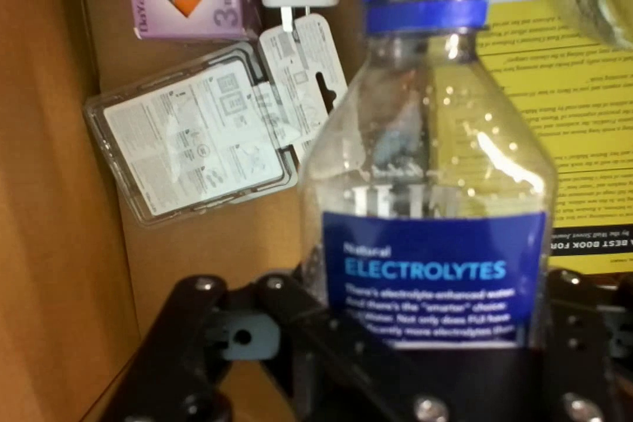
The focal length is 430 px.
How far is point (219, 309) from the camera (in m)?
0.108
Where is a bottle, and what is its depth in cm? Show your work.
Position in the image: (427, 188)
Opposite edges: (300, 174), (556, 174)
Size in the image = 556 - 300 = 256 px
Actual size: about 6.2 cm
Distance = focal length * actual size / size in the image = 430 * 6.2 / 256 = 10.4 cm
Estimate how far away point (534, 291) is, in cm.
10.4
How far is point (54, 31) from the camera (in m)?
0.268
